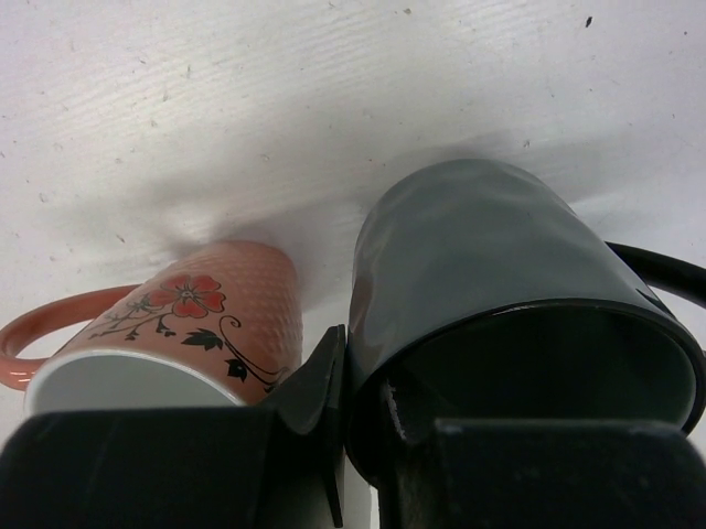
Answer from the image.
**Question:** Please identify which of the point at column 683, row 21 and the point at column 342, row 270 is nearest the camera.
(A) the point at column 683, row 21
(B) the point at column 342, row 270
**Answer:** A

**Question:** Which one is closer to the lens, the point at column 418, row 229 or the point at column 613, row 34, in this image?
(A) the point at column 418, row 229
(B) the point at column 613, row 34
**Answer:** A

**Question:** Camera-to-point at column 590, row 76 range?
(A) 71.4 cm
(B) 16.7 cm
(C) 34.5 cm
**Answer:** B

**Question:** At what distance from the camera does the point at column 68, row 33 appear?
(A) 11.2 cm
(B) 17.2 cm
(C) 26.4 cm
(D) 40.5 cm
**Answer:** B

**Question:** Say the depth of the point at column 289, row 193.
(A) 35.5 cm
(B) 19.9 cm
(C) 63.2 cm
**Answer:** B

